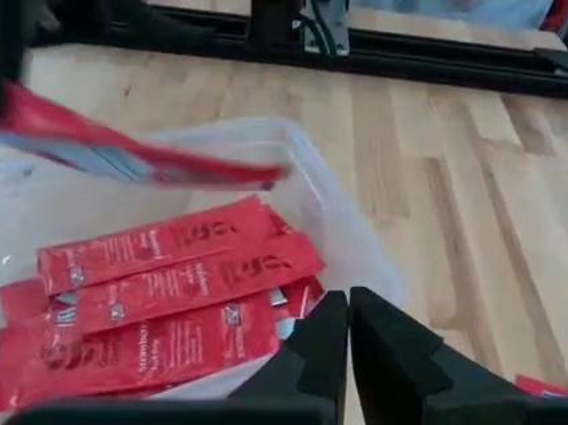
In real life, the red candy packet at (x=92, y=260) is about 0.15m long.
The camera is separated from the red candy packet at (x=92, y=260) by 0.28m.
